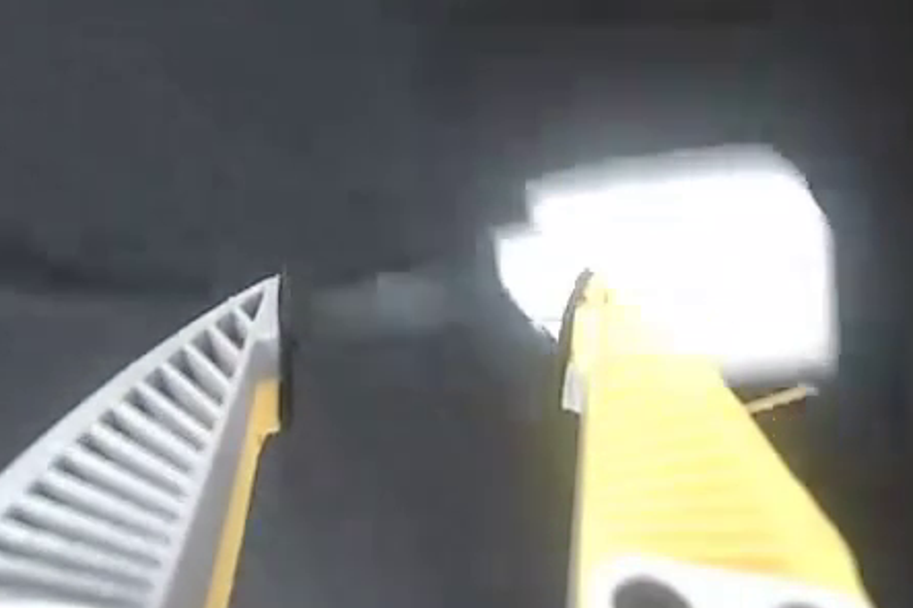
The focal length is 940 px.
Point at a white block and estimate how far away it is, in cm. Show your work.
Pixel: (679, 252)
Edges: (498, 271), (834, 261)
Span in pixels = √((834 - 498)² + (271 - 261)²) = 336 px
Physical span ≈ 6.7 cm
Distance from the camera = focal length · physical span / span in pixels = 940 · 6.7 / 336 = 18.7 cm
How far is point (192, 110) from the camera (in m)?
0.178
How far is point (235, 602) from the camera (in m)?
0.205
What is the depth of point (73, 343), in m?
0.189
